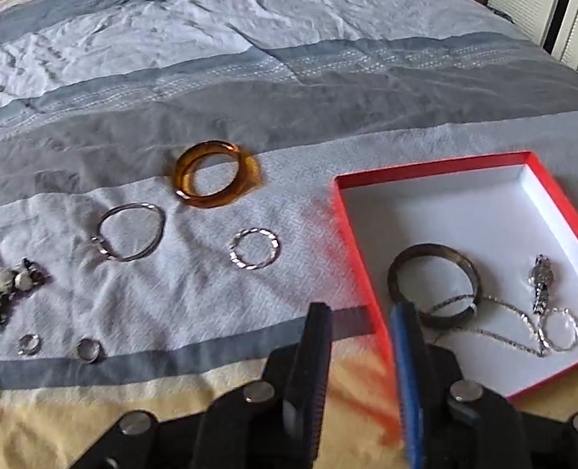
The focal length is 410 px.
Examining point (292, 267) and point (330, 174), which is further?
point (330, 174)

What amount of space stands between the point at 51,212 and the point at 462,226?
1.290 feet

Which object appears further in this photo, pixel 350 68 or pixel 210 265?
pixel 350 68

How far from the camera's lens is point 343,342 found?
0.28 m

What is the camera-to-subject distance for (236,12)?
2.224ft

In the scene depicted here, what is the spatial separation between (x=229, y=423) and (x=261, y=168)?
331mm

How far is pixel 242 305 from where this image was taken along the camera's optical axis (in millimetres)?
300

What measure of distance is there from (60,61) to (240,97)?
1.297 ft

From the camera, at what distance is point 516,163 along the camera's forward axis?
346mm

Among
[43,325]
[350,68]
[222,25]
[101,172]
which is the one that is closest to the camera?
[43,325]

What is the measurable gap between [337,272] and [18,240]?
1.022 ft

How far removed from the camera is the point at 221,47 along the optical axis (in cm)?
57.3

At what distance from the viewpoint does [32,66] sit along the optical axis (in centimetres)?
59.3

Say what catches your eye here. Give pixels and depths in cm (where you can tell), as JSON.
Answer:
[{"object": "amber bangle", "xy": [216, 173]}, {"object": "striped quilt", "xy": [169, 74], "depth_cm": 52.8}, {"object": "dark brown bangle", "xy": [435, 284]}, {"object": "silver watch", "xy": [541, 280], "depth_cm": 28.9}, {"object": "twisted silver ring", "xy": [253, 249]}, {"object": "silver bracelet", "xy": [130, 231]}]

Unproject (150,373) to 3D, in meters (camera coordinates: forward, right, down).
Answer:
(0.268, -0.102, 0.099)

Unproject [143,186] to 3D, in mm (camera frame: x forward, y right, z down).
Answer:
(383, -145, -44)

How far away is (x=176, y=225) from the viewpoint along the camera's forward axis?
351mm

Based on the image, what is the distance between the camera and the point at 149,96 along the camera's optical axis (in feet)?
1.61
